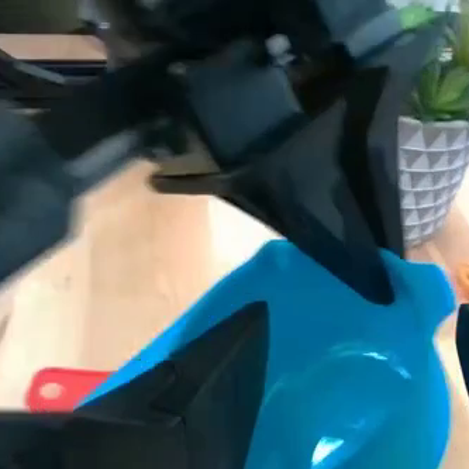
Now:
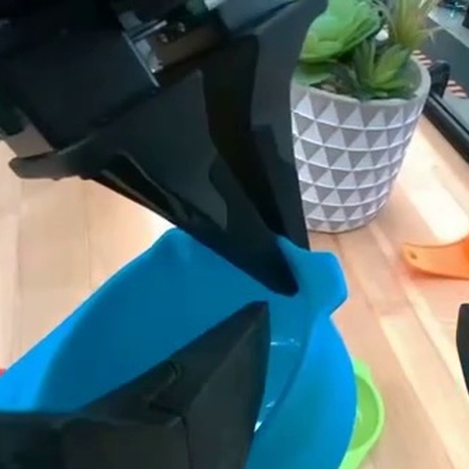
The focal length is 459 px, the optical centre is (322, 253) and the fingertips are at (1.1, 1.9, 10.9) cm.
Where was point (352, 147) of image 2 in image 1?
[413, 167]
